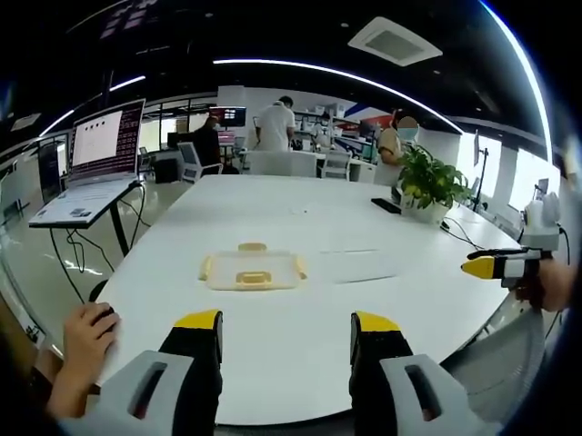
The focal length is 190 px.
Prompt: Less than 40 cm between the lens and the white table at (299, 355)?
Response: Yes

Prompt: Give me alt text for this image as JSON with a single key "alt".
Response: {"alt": "Wide-angle view of a white table in an office, with two yellow-tipped grippers in front, a clear container part on the table and a leafy plant near the far edge"}

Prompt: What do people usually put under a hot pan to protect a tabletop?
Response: A trivet

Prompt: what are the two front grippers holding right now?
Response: Nothing, both are empty

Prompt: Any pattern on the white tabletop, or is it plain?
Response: The tabletop is plain white with no printed pattern.

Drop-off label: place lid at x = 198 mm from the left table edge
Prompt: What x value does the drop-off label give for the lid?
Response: The label gives x = 198 mm for the lid.

